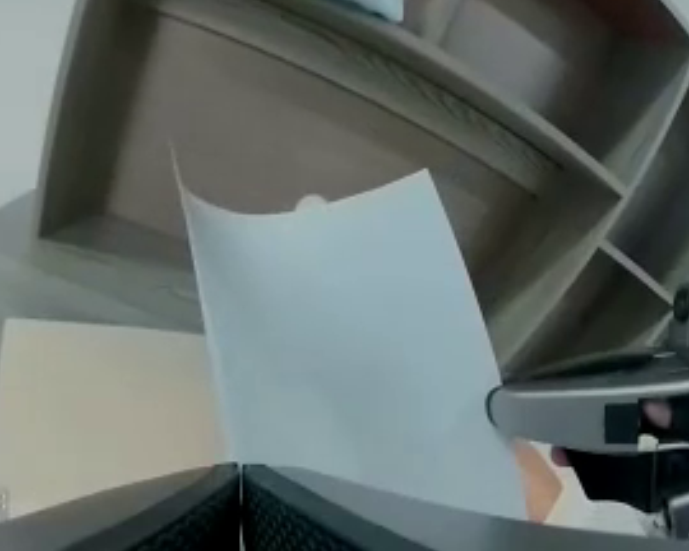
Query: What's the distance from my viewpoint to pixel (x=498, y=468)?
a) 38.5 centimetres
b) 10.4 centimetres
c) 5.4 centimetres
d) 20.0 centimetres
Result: d)
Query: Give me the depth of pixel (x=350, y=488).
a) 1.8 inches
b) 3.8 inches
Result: b)
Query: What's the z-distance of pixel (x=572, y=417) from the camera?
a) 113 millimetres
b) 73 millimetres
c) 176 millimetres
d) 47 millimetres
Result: c)
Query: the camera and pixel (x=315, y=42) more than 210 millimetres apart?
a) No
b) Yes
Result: b)
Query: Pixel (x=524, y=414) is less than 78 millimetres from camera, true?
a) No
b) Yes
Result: a)
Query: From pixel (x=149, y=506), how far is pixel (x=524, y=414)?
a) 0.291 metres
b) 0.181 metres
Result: b)
